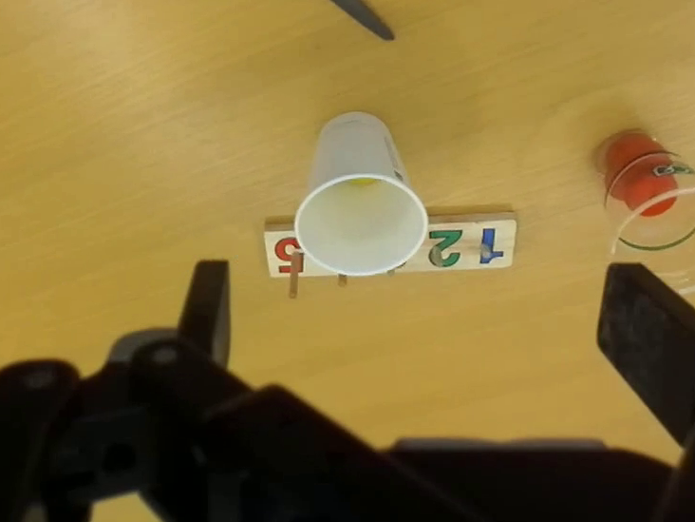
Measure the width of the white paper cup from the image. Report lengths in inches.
3.2

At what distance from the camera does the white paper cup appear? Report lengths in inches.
21.0

